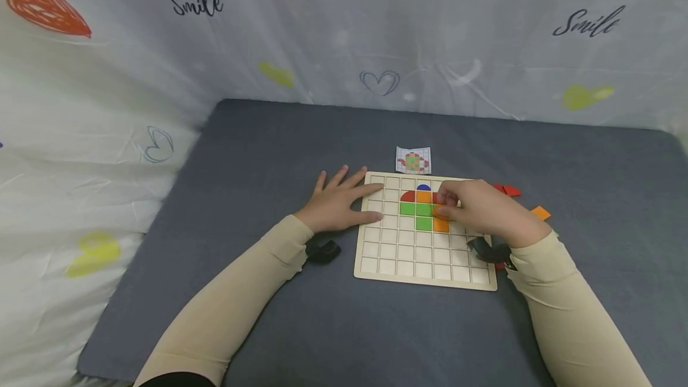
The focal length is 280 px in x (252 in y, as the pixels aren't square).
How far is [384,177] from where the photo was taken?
1.754ft

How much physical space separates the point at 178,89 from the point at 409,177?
1.552 feet

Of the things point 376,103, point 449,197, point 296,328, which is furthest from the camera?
point 376,103

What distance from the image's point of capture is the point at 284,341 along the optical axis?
39.7 cm

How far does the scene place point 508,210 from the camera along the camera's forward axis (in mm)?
361

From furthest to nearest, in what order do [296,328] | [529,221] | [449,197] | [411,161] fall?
[411,161] → [449,197] → [296,328] → [529,221]

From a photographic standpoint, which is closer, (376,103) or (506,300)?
(506,300)

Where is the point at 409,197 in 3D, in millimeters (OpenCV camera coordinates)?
(120, 8, 508)

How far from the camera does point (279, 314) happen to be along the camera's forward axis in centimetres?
41.9

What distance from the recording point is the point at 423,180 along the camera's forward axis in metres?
0.526

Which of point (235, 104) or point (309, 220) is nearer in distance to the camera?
point (309, 220)

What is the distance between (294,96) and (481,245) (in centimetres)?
50.5

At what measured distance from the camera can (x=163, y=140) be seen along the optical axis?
0.523m

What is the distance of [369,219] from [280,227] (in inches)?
5.90

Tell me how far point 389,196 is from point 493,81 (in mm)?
306

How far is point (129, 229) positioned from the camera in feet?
1.583

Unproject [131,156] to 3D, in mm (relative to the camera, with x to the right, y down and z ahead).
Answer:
(-334, -65, 454)

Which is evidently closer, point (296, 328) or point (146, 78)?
point (296, 328)

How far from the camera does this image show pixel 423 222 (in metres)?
0.482

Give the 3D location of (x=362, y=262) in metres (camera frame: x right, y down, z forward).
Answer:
(0.031, 0.124, 0.454)

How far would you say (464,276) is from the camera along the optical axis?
432 mm

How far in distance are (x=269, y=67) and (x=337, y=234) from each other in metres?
0.386

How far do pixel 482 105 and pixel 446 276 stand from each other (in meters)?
0.397
